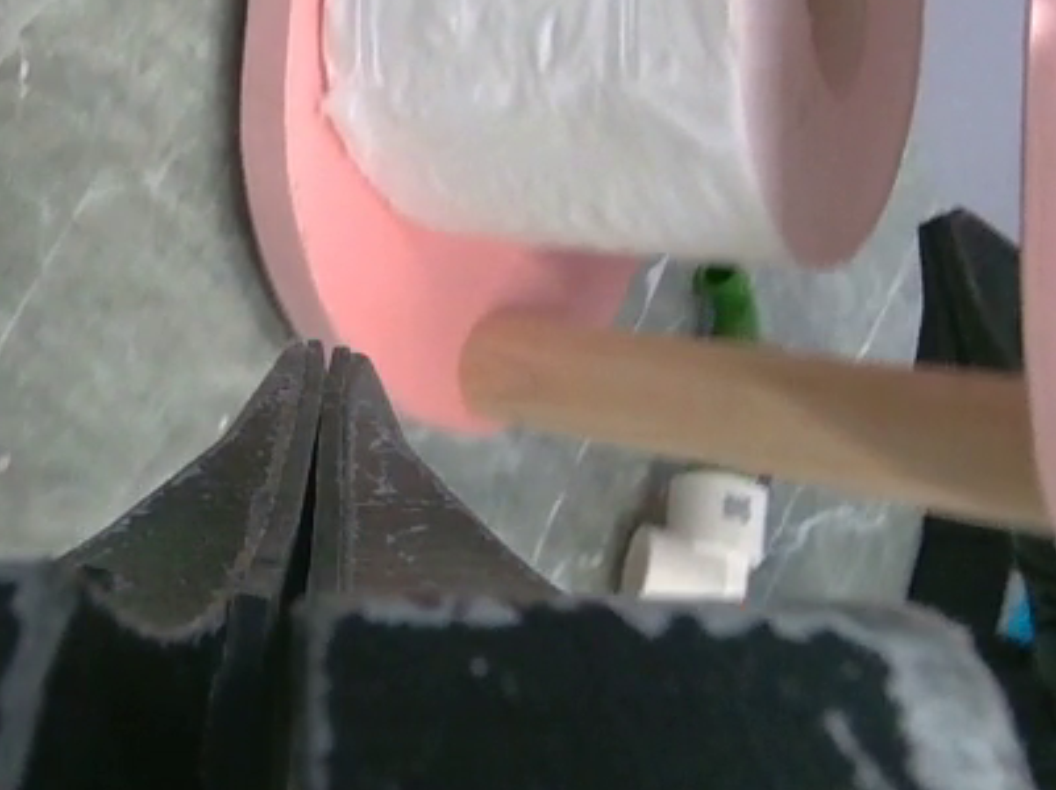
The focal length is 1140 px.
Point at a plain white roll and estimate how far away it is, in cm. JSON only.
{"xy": [672, 567], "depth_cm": 42.6}
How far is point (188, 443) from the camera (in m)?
0.28
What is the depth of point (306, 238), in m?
0.27
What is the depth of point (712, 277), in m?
0.49
